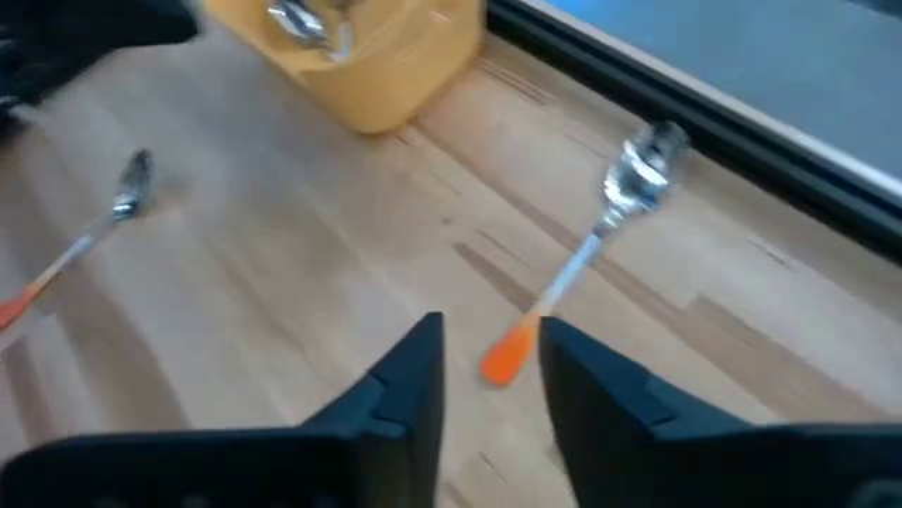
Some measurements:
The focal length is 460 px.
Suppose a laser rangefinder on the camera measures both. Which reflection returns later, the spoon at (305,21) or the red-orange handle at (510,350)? The spoon
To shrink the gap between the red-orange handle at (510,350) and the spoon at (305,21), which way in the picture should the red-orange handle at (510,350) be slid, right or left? Left
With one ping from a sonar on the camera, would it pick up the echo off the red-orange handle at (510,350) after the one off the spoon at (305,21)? No
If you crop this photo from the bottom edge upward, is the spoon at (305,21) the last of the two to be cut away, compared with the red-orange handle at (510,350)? Yes
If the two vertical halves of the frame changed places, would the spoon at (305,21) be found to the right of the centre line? Yes
